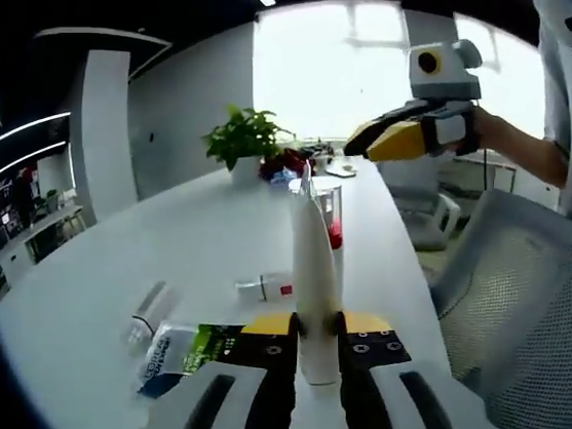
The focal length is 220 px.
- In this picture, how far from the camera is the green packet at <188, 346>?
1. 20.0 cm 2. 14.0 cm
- 1
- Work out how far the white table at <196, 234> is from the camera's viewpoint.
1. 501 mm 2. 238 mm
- 1
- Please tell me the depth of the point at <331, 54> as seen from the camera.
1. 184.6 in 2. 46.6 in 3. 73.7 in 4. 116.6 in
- 3
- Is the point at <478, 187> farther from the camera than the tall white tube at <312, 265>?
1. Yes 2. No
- 1
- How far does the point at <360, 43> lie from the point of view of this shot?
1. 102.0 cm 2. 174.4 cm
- 2
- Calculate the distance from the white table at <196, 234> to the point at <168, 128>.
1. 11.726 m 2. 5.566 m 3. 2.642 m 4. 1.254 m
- 3
